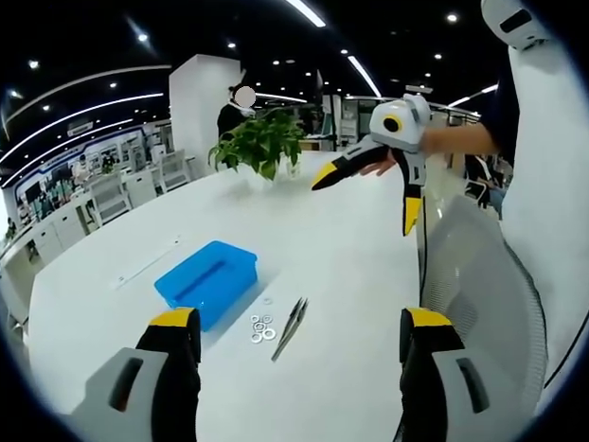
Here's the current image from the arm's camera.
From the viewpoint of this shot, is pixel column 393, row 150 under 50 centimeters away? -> Yes.
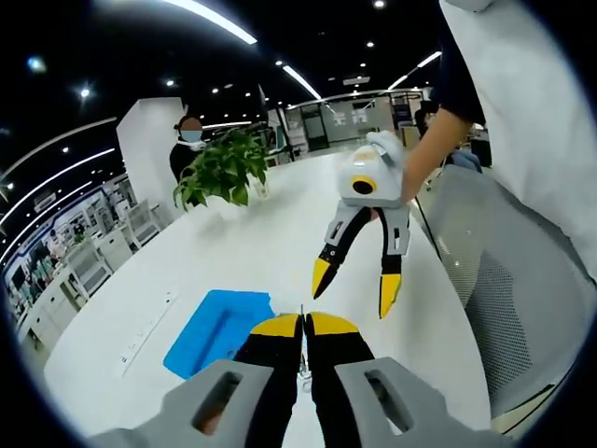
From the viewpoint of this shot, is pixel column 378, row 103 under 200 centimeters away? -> No.
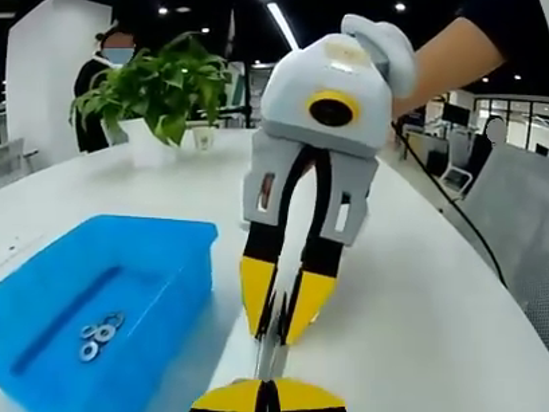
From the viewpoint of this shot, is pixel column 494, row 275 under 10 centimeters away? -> No.
